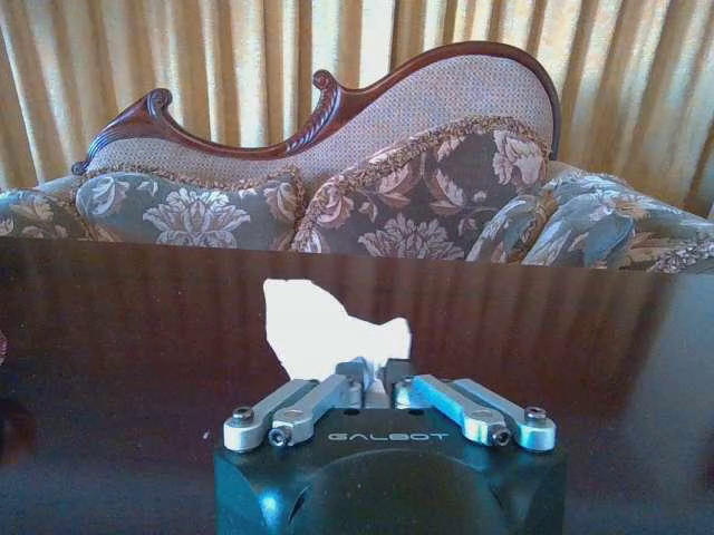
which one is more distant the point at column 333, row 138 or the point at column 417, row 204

the point at column 333, row 138

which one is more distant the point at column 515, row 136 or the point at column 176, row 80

the point at column 176, row 80

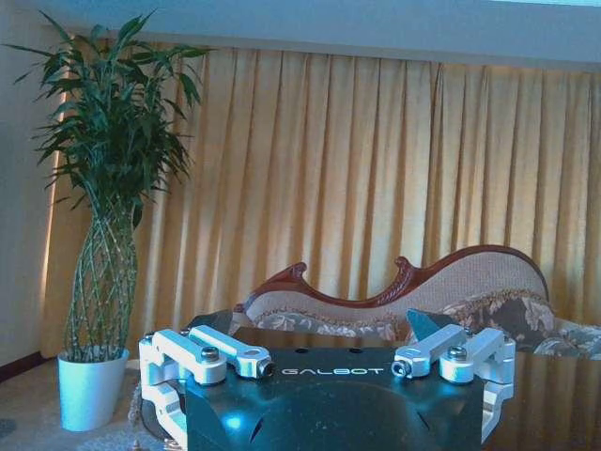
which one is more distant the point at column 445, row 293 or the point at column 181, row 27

the point at column 181, row 27

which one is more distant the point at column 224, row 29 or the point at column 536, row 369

the point at column 224, row 29

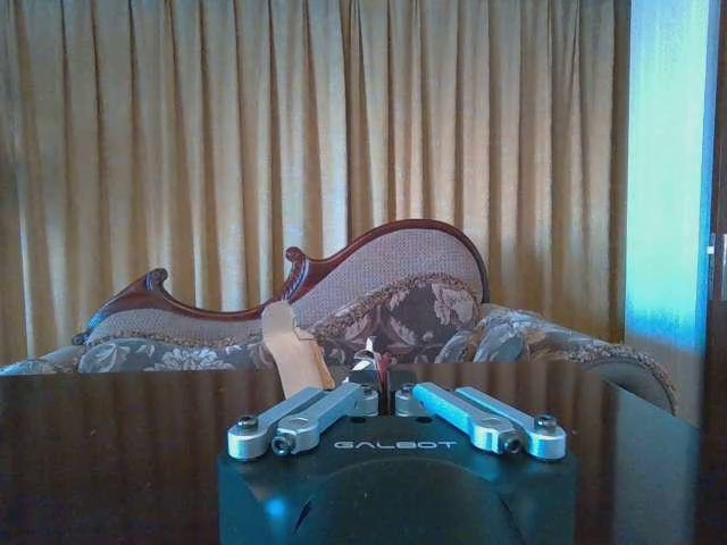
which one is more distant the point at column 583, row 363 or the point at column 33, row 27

the point at column 33, row 27

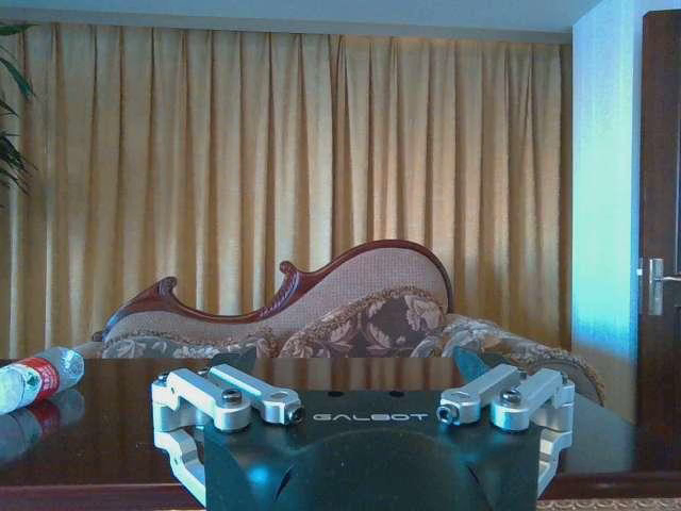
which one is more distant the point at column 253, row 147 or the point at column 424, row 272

the point at column 253, row 147

